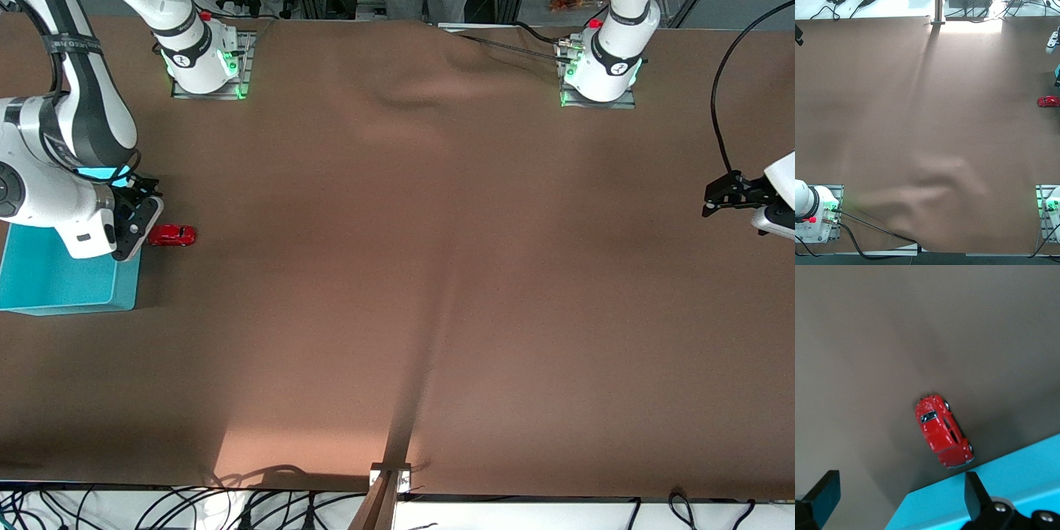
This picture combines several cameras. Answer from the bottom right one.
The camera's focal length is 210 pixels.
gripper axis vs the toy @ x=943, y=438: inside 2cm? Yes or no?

no

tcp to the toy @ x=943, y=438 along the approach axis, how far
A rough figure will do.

about 0.09m

